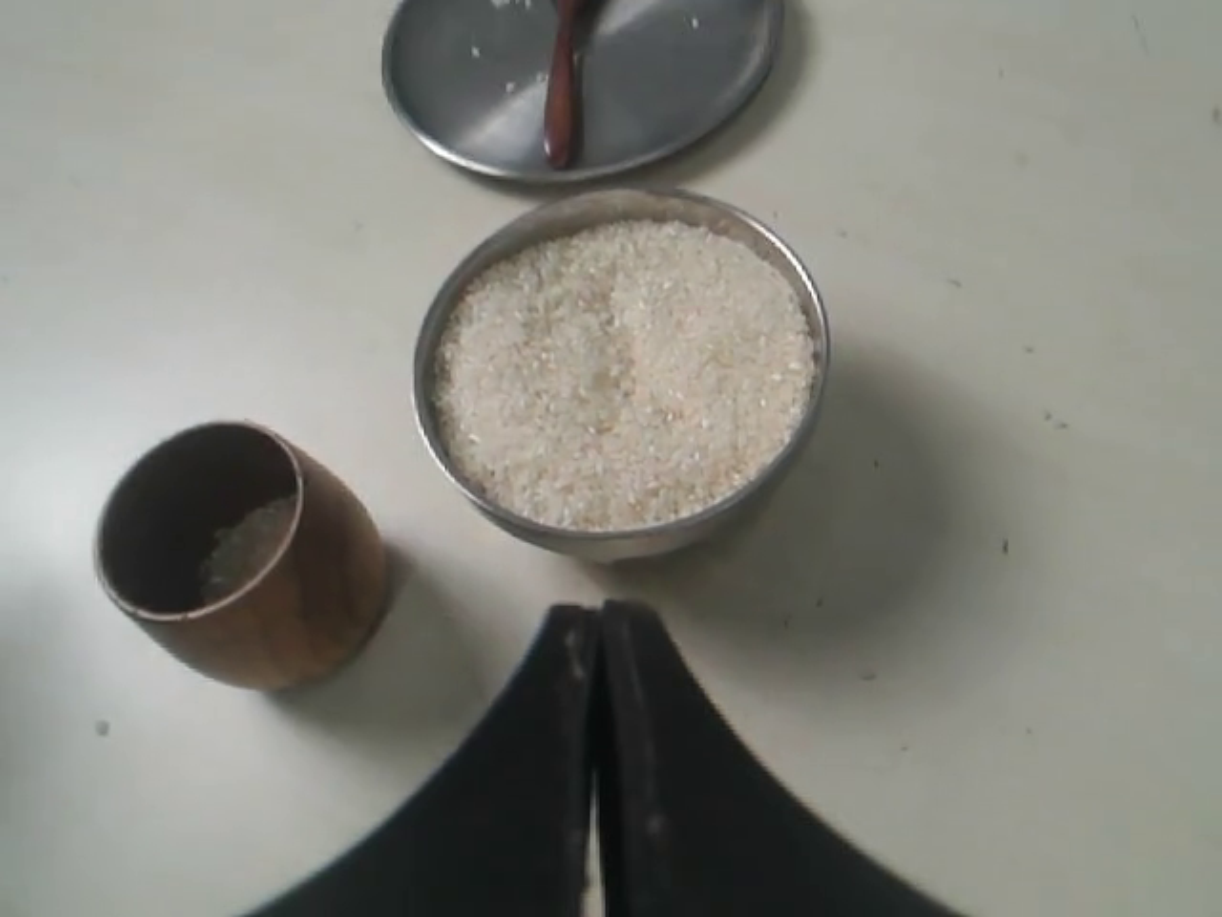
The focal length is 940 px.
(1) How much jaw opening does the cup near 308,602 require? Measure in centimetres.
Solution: 9.3 centimetres
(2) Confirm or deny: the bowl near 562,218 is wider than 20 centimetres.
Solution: no
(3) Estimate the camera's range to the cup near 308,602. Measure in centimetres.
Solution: 28.7 centimetres
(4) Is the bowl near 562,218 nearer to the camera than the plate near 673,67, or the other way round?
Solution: the bowl
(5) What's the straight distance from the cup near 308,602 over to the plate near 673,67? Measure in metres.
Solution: 0.308 metres
